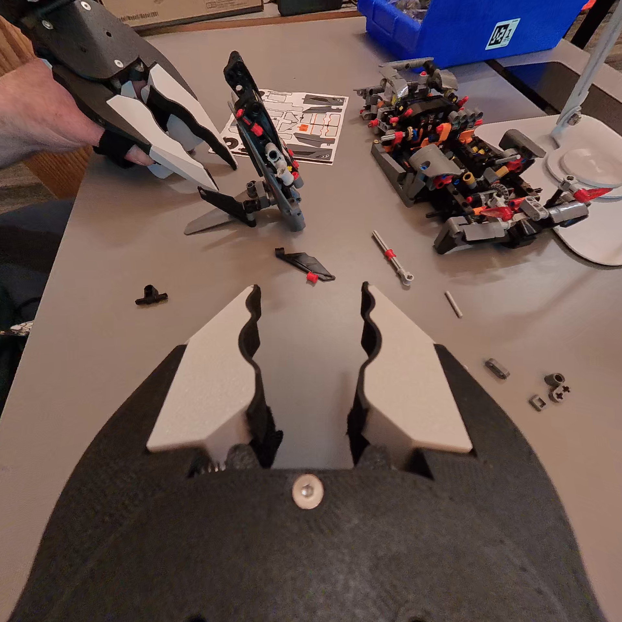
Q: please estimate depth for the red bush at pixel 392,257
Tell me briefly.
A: Measured from the camera, the red bush at pixel 392,257 is 228 mm away.
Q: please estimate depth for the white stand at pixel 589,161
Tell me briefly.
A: Measured from the camera, the white stand at pixel 589,161 is 276 mm away.
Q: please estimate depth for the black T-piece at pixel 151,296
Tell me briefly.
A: Measured from the camera, the black T-piece at pixel 151,296 is 213 mm away.
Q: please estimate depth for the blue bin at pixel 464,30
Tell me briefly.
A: Measured from the camera, the blue bin at pixel 464,30 is 372 mm away.
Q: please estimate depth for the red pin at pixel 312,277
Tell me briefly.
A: Measured from the camera, the red pin at pixel 312,277 is 220 mm away.
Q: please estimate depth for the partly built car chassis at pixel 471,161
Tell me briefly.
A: Measured from the camera, the partly built car chassis at pixel 471,161 is 246 mm away.
